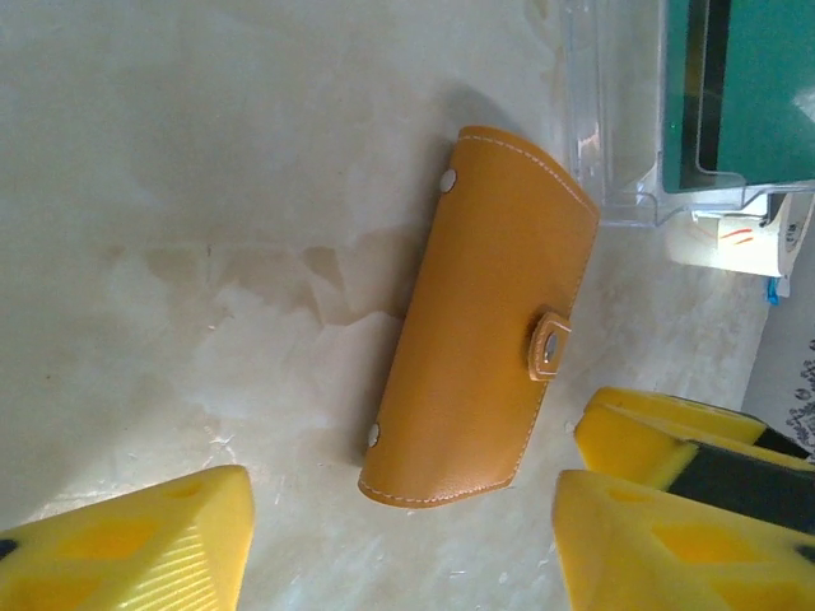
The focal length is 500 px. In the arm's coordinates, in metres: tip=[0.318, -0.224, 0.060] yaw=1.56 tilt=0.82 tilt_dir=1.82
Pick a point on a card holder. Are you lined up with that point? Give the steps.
Card holder: pixel (485, 334)
Going straight down, the gripper lands at: (272, 412)
Offset right in the image ≈ 0.055 m
Offset up in the image ≈ 0.014 m
Image right, in the arm's axes = (cos(yaw), sin(yaw)) = (cos(1.56), sin(1.56)) = (0.011, 1.000)
Image up, in the arm's axes = (-sin(yaw), cos(yaw)) = (-1.000, 0.011)
Move = offset right × image right + offset up × image up = 0.055 × (0.011, 1.000) + 0.014 × (-1.000, 0.011) = (-0.013, 0.055) m
Goal = tip + move = (0.318, -0.224) + (-0.013, 0.055) = (0.305, -0.169) m
Distance to move = √((-0.013)² + 0.055²) = 0.057 m
Lined up (within 0.02 m)? 0.057 ≥ 0.02, so no
